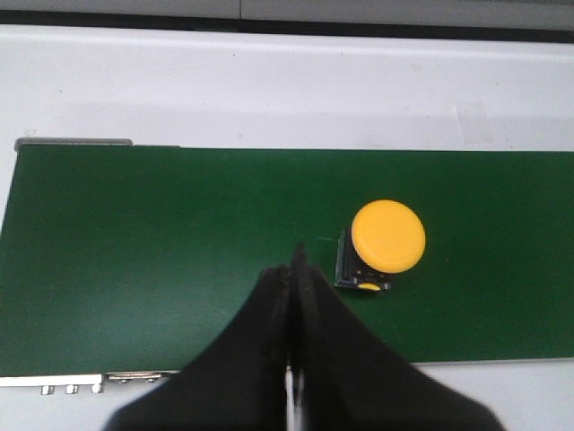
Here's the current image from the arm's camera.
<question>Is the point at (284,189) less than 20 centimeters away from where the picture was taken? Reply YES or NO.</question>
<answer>NO</answer>
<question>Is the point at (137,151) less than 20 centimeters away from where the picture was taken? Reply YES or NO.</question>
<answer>NO</answer>
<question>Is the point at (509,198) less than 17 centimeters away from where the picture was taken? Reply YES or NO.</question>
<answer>NO</answer>
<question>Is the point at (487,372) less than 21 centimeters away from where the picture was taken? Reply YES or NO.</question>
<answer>NO</answer>
